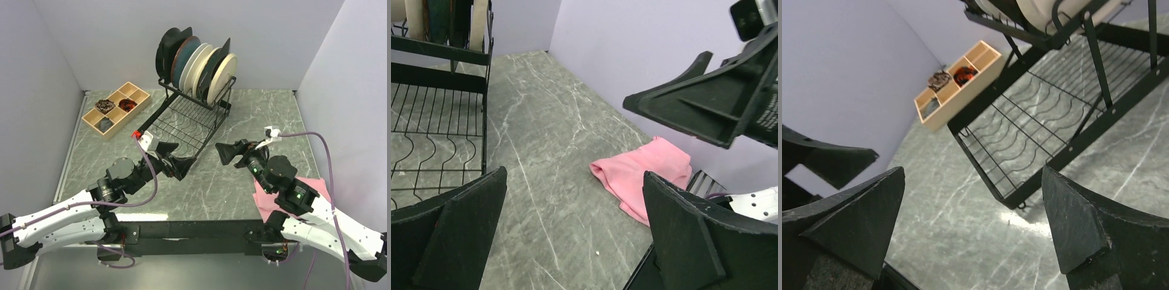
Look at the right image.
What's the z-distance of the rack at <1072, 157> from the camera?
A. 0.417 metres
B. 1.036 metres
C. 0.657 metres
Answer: A
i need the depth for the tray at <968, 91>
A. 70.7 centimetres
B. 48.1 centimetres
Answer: A
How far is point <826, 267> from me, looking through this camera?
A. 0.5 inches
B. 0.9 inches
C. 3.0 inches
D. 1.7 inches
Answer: C
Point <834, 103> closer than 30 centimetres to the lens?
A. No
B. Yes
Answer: A
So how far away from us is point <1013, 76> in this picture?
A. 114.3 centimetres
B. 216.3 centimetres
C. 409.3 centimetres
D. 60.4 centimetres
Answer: D
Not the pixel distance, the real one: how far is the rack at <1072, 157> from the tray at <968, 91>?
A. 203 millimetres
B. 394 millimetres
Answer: B
